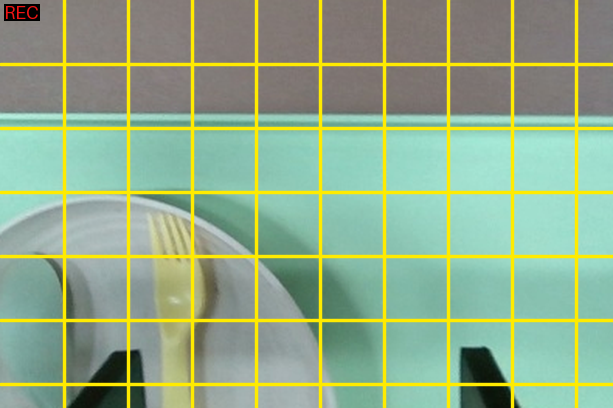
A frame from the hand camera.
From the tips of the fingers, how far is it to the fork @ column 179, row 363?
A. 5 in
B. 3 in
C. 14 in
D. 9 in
A.

